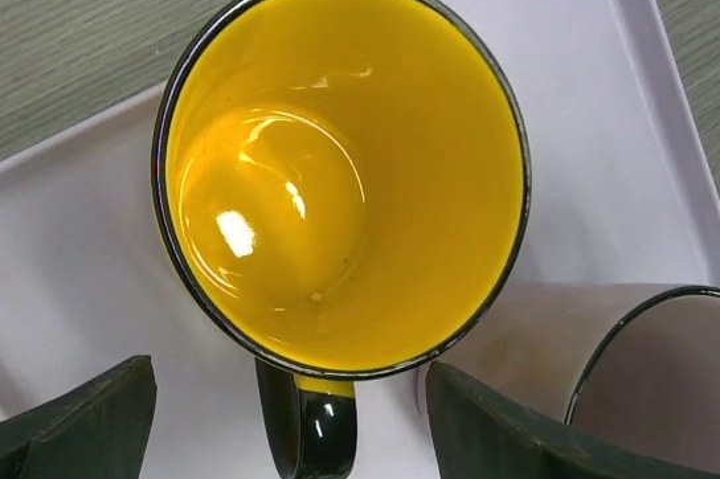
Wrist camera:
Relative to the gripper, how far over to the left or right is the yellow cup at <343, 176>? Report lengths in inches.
0.7 inches right
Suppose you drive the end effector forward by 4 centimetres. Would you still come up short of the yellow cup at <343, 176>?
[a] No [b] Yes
[b] Yes
